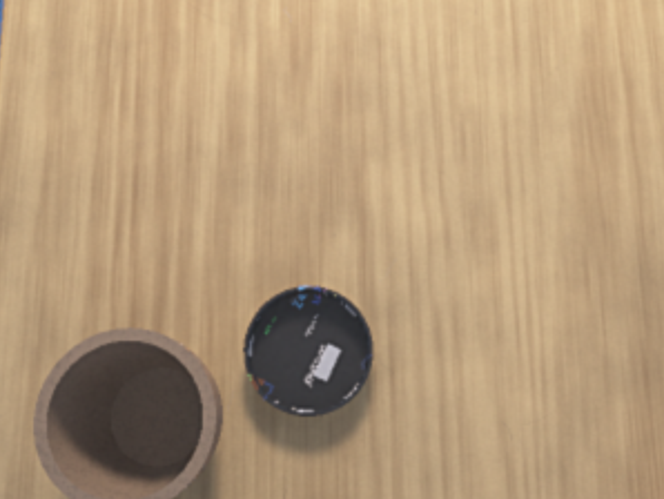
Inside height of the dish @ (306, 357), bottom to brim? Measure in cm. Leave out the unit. 1.0
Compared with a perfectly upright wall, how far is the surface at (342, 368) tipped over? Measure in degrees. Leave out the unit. 90
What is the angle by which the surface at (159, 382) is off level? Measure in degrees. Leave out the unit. 1
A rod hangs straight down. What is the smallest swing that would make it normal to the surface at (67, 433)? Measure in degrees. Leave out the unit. 85
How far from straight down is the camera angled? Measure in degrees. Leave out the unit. 12
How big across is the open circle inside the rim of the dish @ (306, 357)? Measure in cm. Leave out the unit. 5.3
